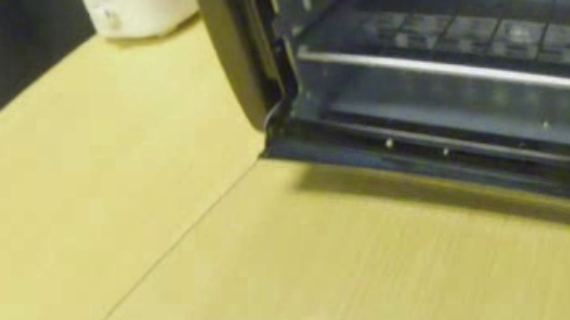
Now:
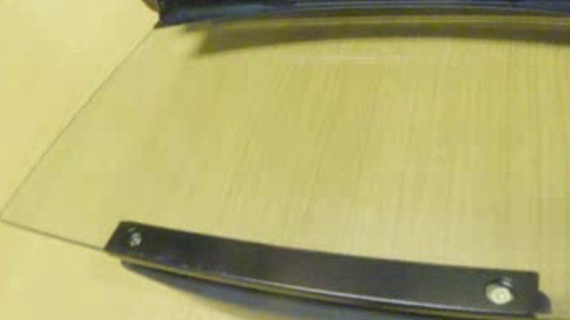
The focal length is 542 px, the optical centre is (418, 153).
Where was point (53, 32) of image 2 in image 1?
[138, 107]
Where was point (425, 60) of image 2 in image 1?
[541, 242]
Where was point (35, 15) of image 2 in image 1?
[120, 81]
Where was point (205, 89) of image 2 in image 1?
[301, 230]
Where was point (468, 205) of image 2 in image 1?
out of view
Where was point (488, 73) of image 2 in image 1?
out of view
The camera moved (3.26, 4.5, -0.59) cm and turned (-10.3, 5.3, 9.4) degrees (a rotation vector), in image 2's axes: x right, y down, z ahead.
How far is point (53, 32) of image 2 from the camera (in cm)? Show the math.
In image 1: (138, 107)
Lens distortion: too large to triangulate
Estimated depth ≈ 33.4 cm
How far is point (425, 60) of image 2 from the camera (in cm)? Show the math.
In image 1: (541, 242)
Lens distortion: too large to triangulate
Estimated depth ≈ 24.9 cm
